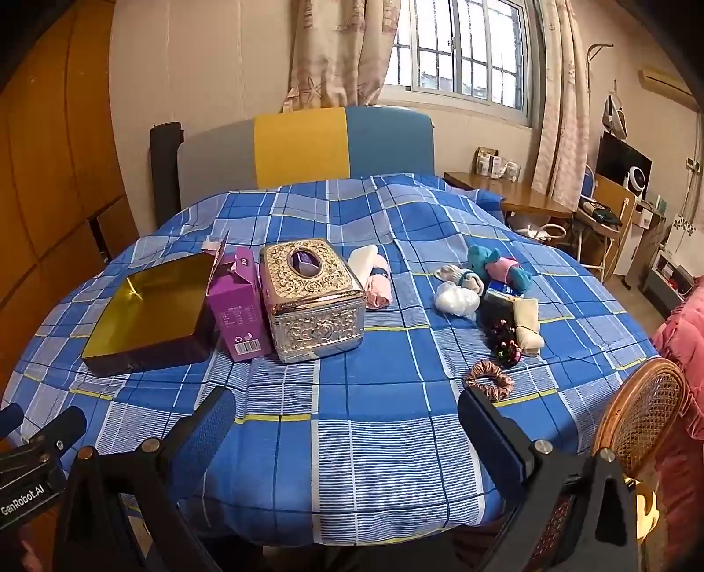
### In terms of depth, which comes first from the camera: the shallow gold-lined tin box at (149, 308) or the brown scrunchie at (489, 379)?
the brown scrunchie

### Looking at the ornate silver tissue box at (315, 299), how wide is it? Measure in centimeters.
~11.8 centimeters

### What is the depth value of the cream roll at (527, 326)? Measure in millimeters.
~372 millimeters

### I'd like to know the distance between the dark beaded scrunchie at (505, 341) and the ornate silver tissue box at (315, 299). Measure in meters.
~0.285 meters

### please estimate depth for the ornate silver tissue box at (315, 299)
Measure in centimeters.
~31.1 centimeters

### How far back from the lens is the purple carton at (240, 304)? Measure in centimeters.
~31.3 centimeters

